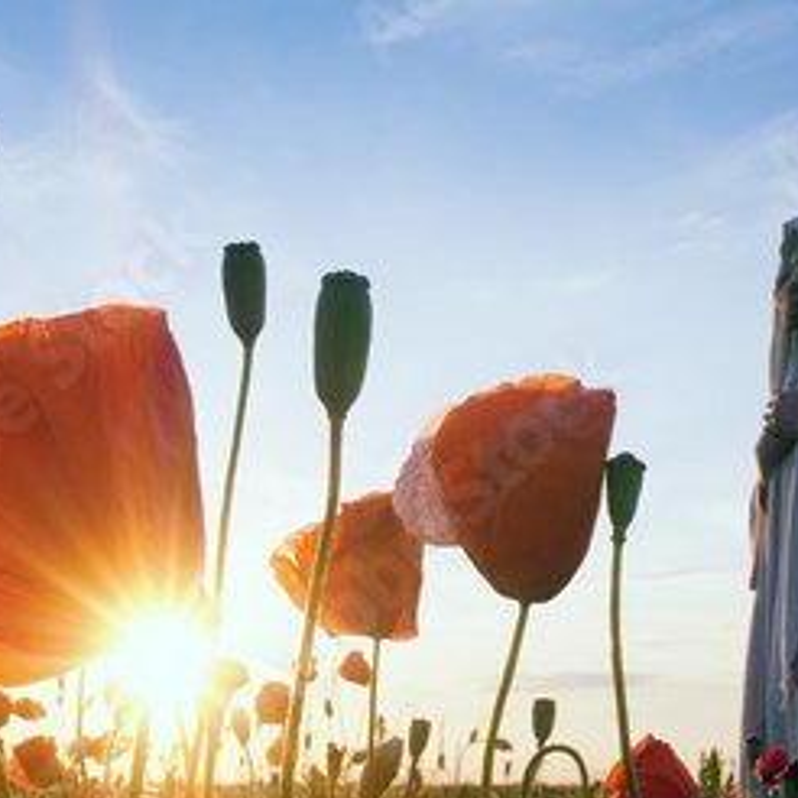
Range to the red poppy flower seen at [40, 497]? Roughly 10.3 inches
Range to the poppy seed pod seen at [342, 338]? Roughly 10.2 inches
Range to the spot at pixel [345, 293]? Roughly 10.3 inches
Range to the spot at pixel [150, 582]? Roughly 9.9 inches
Range to the spot at pixel [452, 514]? Roughly 12.1 inches
Range to the spot at pixel [510, 527]? Roughly 12.0 inches
